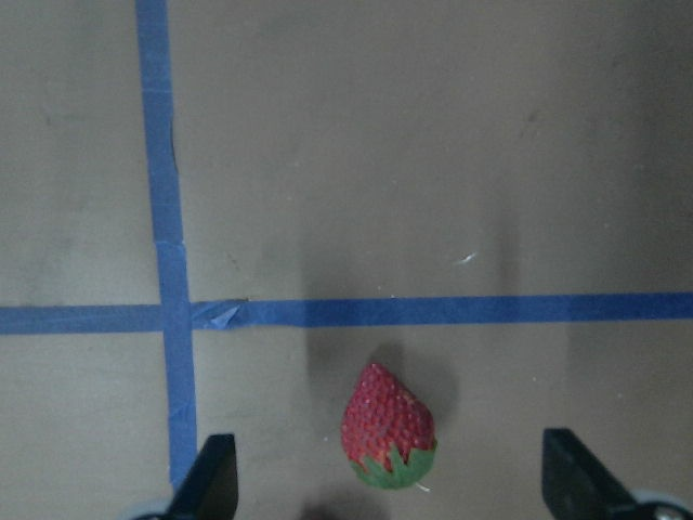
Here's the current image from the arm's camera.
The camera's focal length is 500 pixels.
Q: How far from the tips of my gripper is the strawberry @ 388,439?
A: ~0.4 centimetres.
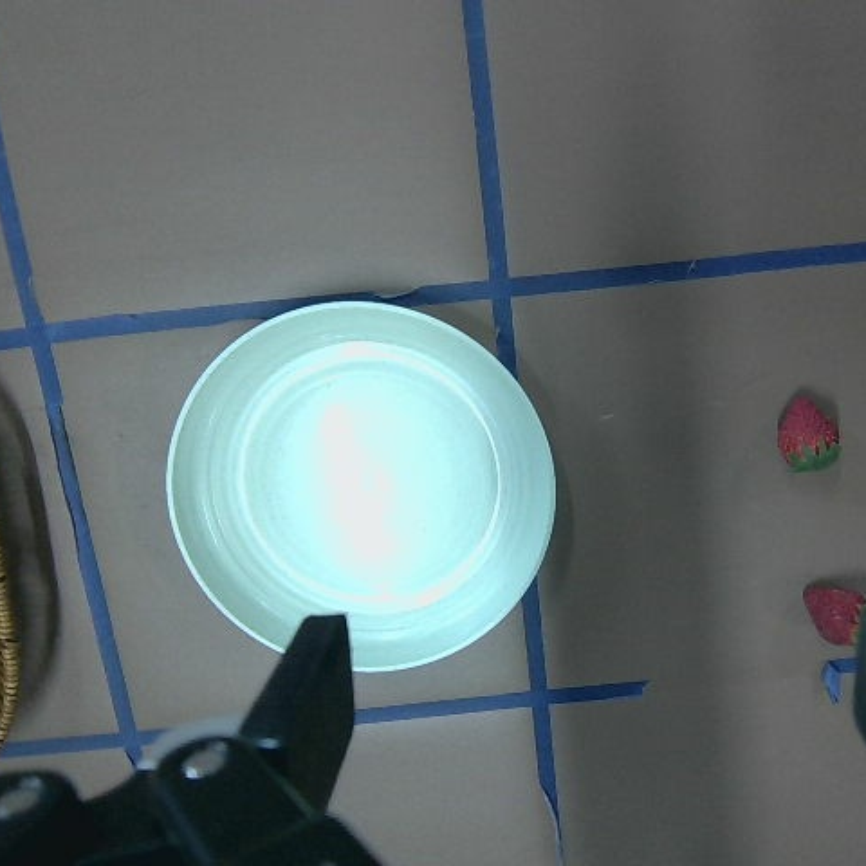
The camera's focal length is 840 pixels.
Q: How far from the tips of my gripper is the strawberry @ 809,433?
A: ~30.9 centimetres.
